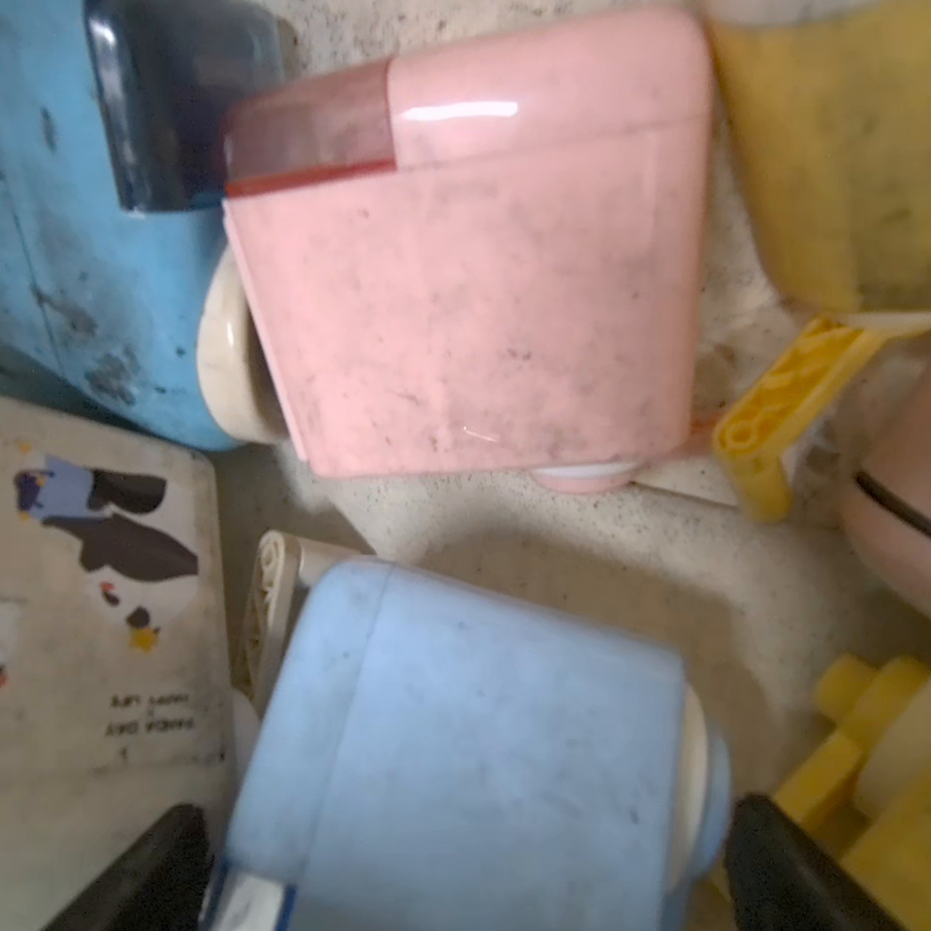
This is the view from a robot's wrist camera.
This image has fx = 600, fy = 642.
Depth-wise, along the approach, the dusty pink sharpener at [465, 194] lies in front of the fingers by 1.5 inches.
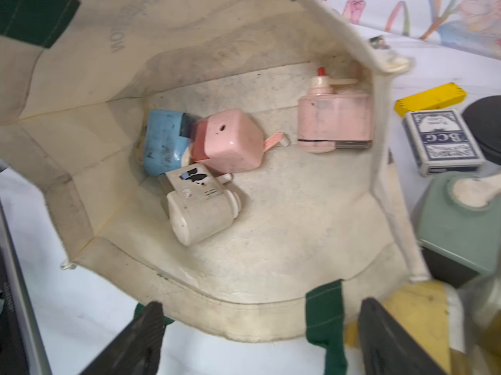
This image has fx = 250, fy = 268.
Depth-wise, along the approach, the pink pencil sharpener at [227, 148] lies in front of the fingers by 8.2 inches.
